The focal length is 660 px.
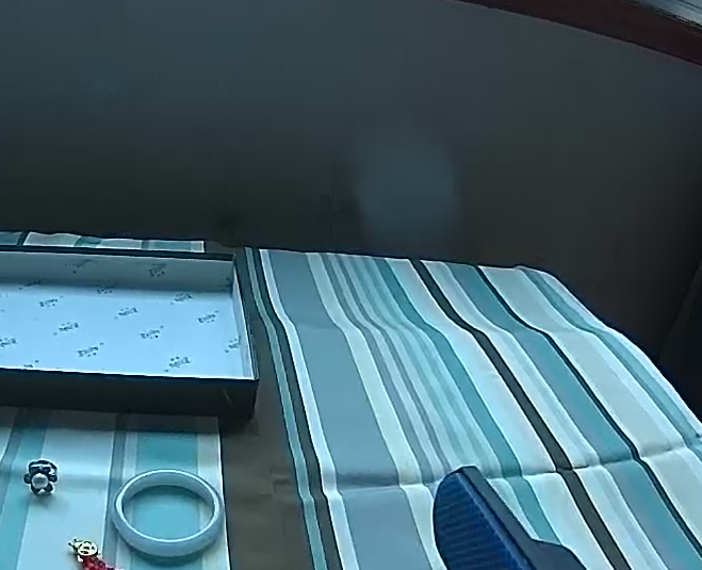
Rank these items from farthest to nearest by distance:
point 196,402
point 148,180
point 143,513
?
point 148,180
point 196,402
point 143,513

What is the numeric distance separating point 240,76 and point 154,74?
0.13 m

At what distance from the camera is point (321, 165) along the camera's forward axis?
1.04m

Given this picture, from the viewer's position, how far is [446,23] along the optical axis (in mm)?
981

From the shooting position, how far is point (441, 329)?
0.67m

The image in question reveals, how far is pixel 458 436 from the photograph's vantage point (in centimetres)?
51.3

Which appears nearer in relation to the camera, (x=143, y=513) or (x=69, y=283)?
(x=143, y=513)

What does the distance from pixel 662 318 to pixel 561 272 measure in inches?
13.99

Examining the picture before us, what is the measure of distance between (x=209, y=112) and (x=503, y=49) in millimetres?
499

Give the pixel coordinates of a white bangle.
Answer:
(167, 514)

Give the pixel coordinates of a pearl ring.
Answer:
(39, 476)

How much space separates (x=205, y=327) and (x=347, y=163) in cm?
53.4

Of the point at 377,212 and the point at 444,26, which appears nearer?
the point at 444,26

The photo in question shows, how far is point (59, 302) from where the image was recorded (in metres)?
0.58

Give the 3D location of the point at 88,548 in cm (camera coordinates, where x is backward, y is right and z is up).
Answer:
(-34.0, -14.8, -15.7)

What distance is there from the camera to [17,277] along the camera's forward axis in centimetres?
59.6

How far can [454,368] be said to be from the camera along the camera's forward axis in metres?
0.61

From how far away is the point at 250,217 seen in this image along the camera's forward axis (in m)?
1.05

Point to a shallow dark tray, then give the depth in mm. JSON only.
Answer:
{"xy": [42, 400], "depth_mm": 440}

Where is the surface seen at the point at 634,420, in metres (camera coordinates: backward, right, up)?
(-0.581, 0.281, -0.124)
